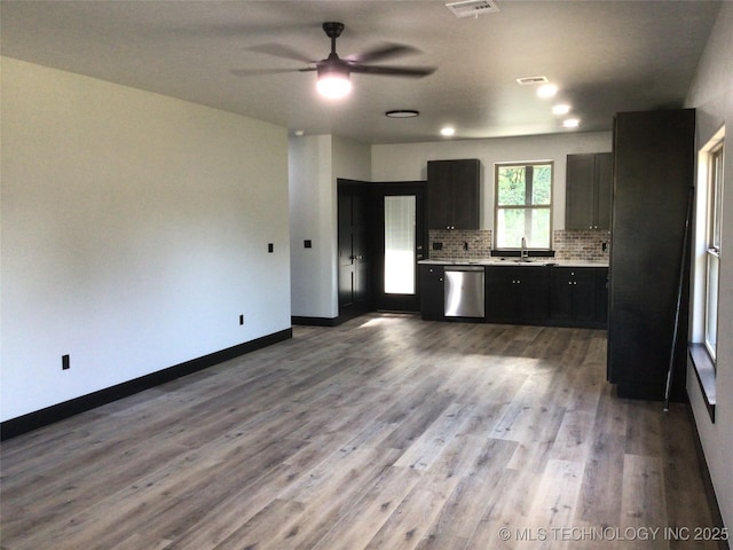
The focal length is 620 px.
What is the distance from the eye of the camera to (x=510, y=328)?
8.36m

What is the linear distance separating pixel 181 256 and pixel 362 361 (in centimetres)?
209

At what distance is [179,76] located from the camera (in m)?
4.82

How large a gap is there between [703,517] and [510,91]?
3.73 m

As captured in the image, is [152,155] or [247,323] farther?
[247,323]

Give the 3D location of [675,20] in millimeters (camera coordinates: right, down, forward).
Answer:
(1742, -1439, 3525)

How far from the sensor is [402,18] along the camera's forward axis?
11.4ft

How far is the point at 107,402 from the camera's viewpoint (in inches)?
198

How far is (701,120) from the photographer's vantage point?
4.34 meters

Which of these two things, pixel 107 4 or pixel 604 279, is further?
pixel 604 279

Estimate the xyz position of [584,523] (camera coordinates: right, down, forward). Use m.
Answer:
(1.04, 1.18, 2.98)

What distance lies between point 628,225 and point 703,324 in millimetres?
914

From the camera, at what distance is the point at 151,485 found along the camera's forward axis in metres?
3.47

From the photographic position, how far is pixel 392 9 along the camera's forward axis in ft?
10.9

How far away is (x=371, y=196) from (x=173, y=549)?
737cm

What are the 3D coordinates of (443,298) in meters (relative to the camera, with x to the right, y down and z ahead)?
(1.10, 0.33, 8.88)

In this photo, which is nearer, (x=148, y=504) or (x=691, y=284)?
(x=148, y=504)

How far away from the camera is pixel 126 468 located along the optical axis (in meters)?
3.72

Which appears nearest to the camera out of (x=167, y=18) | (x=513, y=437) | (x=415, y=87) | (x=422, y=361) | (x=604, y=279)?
(x=167, y=18)

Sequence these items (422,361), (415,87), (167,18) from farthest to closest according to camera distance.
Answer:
(422,361) > (415,87) > (167,18)

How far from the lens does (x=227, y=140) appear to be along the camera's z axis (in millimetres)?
6453

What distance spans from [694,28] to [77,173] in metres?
4.30

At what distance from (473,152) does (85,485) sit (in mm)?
7035
